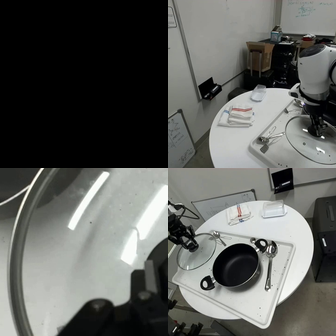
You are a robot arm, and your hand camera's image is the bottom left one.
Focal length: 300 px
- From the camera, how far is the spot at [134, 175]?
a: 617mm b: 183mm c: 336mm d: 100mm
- c
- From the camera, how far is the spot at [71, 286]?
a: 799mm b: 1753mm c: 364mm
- c
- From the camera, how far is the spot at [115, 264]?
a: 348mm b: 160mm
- a
